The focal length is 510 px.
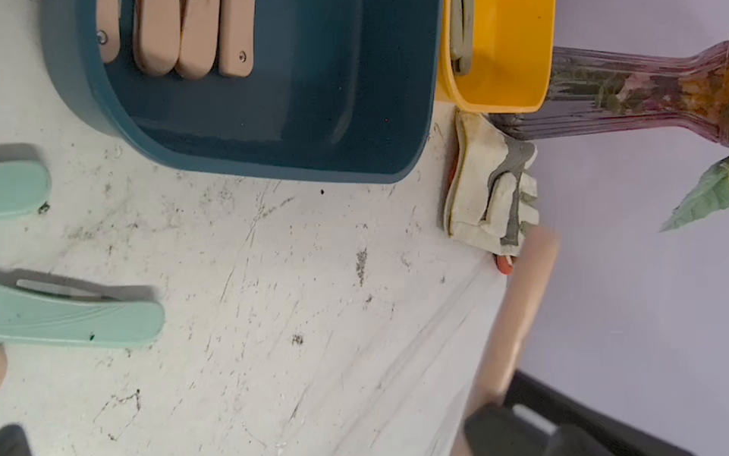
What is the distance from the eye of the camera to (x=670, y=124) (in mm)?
531

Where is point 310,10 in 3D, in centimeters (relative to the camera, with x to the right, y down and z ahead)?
(-3.7, -13.5, 32.5)

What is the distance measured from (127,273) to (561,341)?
657 millimetres

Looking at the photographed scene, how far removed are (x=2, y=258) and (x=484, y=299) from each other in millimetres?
543

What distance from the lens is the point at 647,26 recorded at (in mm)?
682

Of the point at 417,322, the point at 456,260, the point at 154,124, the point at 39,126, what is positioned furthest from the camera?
the point at 456,260

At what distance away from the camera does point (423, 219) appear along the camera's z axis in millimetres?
503

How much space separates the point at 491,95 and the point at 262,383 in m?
0.34

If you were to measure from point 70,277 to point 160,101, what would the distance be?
9.0cm

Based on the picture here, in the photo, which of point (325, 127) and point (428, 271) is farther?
point (428, 271)

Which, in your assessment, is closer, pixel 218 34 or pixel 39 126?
pixel 39 126

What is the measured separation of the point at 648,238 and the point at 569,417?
0.57m

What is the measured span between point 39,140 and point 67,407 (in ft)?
0.39

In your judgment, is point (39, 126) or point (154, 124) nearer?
point (39, 126)

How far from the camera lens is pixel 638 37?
0.69 meters

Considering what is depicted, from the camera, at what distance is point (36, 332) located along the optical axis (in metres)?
0.21

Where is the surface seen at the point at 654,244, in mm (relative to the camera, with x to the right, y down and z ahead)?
(354, 14, 700)

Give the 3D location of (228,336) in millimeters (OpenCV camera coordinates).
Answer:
(-85, 61, 313)

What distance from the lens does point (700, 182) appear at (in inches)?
20.38

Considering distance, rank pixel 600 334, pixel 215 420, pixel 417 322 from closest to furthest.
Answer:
pixel 215 420, pixel 417 322, pixel 600 334

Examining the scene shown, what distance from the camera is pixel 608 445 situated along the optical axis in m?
0.21

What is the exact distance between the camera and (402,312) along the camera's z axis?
0.49 m

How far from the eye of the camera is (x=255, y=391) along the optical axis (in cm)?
33.9
